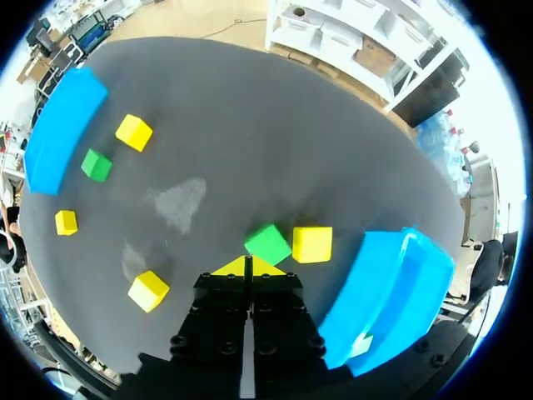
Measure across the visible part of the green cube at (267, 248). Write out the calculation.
True span ≈ 3.2 cm
Endpoints: (256, 231), (278, 263)
Span in pixels = sqrt((278 - 256)^2 + (263 - 231)^2) = 39 px
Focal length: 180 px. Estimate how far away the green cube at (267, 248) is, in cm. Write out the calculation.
Depth = focal length * true span / span in pixels = 180 * 3.2 / 39 = 14.8 cm
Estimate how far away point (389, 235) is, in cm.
12.8
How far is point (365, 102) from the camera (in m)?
0.20
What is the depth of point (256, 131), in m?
0.18
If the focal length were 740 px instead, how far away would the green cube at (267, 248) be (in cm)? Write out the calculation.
Depth = focal length * true span / span in pixels = 740 * 3.2 / 39 = 60.7 cm
